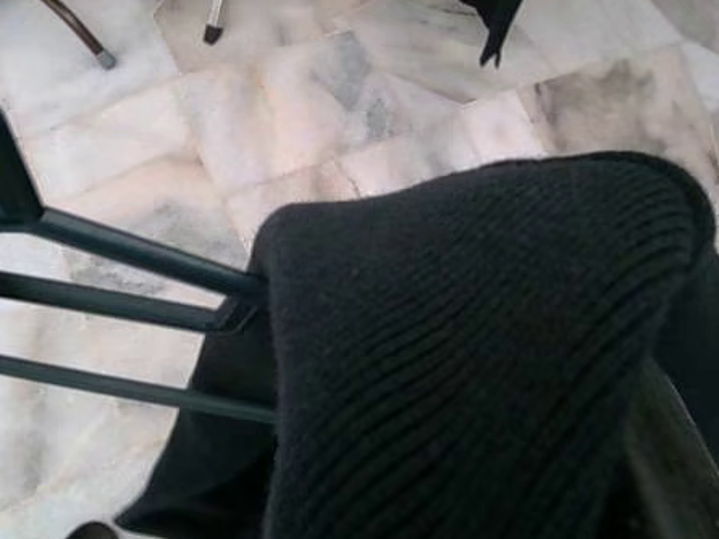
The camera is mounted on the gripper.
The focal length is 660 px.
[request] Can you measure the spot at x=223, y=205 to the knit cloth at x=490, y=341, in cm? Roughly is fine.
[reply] 96 cm
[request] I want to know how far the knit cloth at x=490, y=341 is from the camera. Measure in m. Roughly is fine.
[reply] 0.07 m
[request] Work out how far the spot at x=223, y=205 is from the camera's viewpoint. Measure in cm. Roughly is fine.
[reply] 99 cm
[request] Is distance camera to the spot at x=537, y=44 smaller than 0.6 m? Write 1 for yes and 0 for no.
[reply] 0
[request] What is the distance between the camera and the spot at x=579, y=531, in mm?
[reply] 71 mm
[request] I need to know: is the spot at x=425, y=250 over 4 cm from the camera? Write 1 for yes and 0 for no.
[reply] 1
